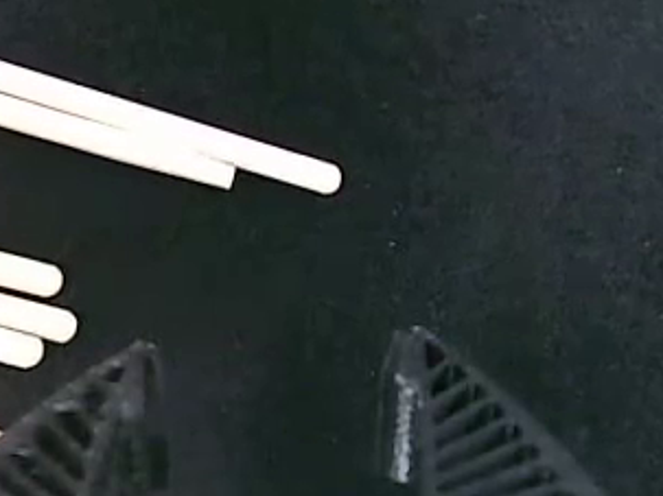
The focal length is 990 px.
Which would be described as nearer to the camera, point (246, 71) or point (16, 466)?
point (16, 466)

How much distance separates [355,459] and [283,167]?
0.056 metres

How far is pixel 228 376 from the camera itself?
0.577 ft

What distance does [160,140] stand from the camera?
183 millimetres

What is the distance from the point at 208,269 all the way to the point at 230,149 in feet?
0.077

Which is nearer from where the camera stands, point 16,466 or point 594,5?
point 16,466

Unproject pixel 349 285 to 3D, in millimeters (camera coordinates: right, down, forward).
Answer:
(3, 7, 185)

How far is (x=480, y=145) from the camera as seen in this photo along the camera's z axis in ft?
0.649

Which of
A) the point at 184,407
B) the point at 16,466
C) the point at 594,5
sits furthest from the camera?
the point at 594,5

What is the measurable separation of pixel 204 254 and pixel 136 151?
2.3 cm

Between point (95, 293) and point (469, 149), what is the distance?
0.078 metres

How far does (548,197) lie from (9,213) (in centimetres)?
10.3

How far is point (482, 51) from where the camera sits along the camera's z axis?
203mm

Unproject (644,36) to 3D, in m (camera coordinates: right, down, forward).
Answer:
(0.064, -0.044, 0.212)

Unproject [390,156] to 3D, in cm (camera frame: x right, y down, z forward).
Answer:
(1.1, -1.8, 19.3)

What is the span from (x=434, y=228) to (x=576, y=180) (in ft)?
0.103

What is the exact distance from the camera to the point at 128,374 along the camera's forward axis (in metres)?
0.125

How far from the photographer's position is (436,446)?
0.114 m

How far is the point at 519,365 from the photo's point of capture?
18.9 centimetres

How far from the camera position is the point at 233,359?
0.580ft

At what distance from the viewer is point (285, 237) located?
0.605ft

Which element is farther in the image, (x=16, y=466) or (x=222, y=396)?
(x=222, y=396)

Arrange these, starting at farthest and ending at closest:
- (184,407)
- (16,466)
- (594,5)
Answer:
(594,5) > (184,407) > (16,466)
